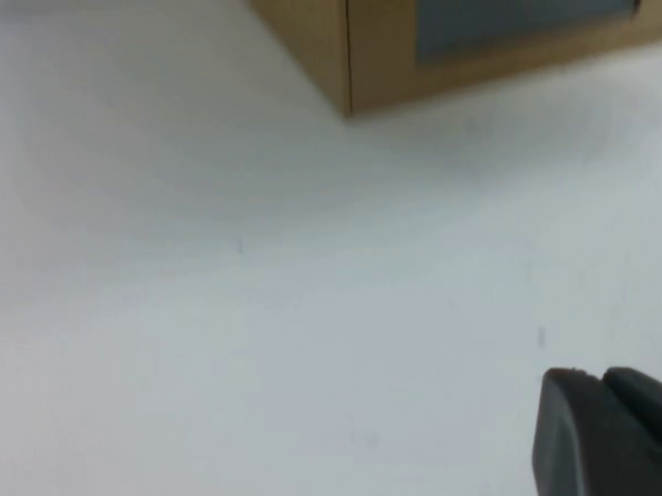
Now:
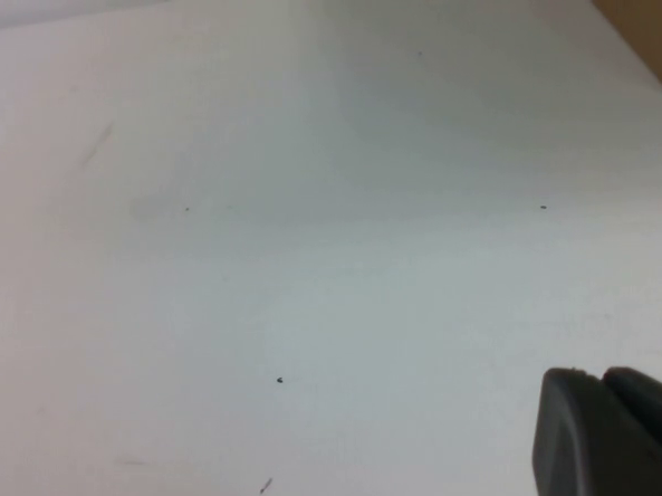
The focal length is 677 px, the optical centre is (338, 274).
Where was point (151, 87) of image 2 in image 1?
out of view
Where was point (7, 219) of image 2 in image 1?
out of view
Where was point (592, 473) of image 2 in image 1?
on the gripper
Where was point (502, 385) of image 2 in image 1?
[213, 482]
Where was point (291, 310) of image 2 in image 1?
out of view
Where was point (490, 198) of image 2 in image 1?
[193, 271]
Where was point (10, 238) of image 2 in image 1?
out of view
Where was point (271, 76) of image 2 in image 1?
out of view
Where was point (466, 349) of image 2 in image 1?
[176, 448]
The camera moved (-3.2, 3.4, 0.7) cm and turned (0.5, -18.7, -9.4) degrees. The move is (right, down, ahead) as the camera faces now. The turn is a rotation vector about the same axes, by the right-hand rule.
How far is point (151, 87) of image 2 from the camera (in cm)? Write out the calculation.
Same point in image 1: out of view, so can't triangulate
Estimated depth ≈ 47.5 cm
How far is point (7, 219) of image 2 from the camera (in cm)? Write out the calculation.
Same point in image 1: out of view, so can't triangulate
Estimated depth ≈ 35.9 cm
